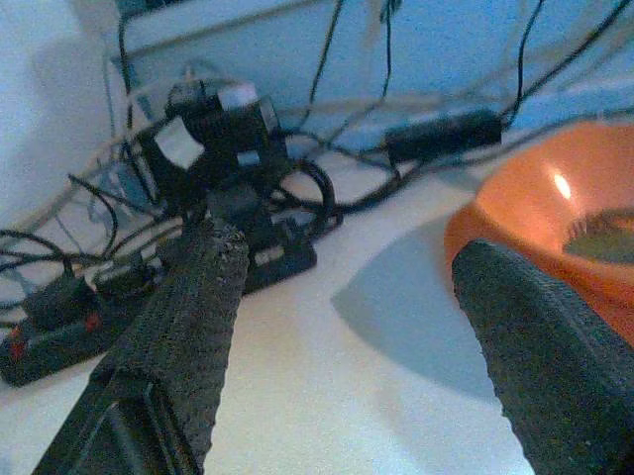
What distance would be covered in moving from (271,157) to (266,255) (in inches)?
7.78

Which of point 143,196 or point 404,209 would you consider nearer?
point 404,209

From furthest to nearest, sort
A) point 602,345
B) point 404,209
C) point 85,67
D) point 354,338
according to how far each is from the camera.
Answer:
point 85,67 → point 404,209 → point 354,338 → point 602,345

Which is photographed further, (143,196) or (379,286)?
(143,196)

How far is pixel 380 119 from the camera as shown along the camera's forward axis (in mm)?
509

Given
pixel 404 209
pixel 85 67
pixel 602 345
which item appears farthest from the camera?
pixel 85 67

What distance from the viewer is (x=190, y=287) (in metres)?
0.07

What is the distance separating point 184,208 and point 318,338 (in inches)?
11.69

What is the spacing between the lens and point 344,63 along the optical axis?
0.48m

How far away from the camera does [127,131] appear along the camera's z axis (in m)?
0.50

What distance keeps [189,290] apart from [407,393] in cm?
17.2

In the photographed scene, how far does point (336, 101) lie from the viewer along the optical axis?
514 mm

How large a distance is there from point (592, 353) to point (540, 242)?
0.22 meters

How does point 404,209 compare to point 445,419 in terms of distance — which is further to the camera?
point 404,209

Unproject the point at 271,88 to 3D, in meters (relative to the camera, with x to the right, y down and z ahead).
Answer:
(-0.059, -0.204, 0.526)

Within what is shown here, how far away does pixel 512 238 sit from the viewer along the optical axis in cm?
19.9

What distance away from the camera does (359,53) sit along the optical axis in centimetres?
47.4

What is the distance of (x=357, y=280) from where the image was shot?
0.31 metres

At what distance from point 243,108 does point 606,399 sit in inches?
18.51

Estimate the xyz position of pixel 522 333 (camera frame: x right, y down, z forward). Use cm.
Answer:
(3.9, 1.7, 7.5)

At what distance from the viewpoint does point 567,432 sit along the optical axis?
0.06 metres

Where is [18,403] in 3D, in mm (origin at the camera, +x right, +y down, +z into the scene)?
(-211, 113, 284)

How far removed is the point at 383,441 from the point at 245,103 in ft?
1.32
